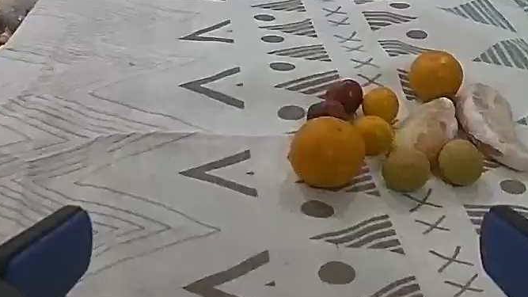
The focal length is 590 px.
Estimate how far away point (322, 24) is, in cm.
49.6
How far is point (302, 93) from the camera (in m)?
0.404
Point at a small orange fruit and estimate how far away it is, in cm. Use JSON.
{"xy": [328, 151], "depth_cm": 31.8}
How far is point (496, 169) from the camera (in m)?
0.351
